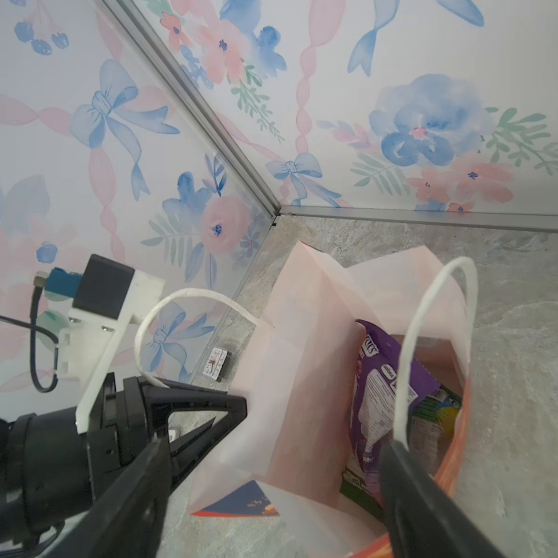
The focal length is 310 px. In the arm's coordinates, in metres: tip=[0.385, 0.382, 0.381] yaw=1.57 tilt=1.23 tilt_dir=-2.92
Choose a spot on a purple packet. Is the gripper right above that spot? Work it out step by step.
Purple packet: at (378, 381)
Going straight down, the gripper lands at: (448, 527)
Gap right in the image: about -0.011 m
Gap up in the image: about 0.103 m
Image right, in the arm's axes = (cos(yaw), sin(yaw)) = (cos(1.57), sin(1.57)) = (0.001, 1.000)
Image up, in the arm's axes = (-sin(yaw), cos(yaw)) = (-1.000, 0.001)
Move = gap right * image right + gap up * image up = -0.011 * (0.001, 1.000) + 0.103 * (-1.000, 0.001) = (-0.103, -0.011) m
Goal = tip + move = (0.385, 0.382) + (-0.103, -0.011) = (0.282, 0.371) m
Distance to move = sqrt((-0.103)^2 + (-0.011)^2) = 0.104 m
Lined up (within 0.02 m)? 0.104 >= 0.02, so no
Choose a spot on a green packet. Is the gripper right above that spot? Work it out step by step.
Green packet: at (431, 421)
Going straight down, the gripper lands at: (448, 527)
Gap right in the image: about 0.020 m, ignoring height (the point only appears left of the landing spot because of the viewpoint)
Gap up in the image: about 0.078 m
Image right, in the arm's axes = (cos(yaw), sin(yaw)) = (cos(1.57), sin(1.57)) = (0.001, 1.000)
Image up, in the arm's axes = (-sin(yaw), cos(yaw)) = (-1.000, 0.001)
Move = gap right * image right + gap up * image up = 0.020 * (0.001, 1.000) + 0.078 * (-1.000, 0.001) = (-0.078, 0.020) m
Goal = tip + move = (0.385, 0.382) + (-0.078, 0.020) = (0.307, 0.402) m
Distance to move = sqrt((-0.078)^2 + 0.020^2) = 0.081 m
Lined up (within 0.02 m)? 0.081 >= 0.02, so no
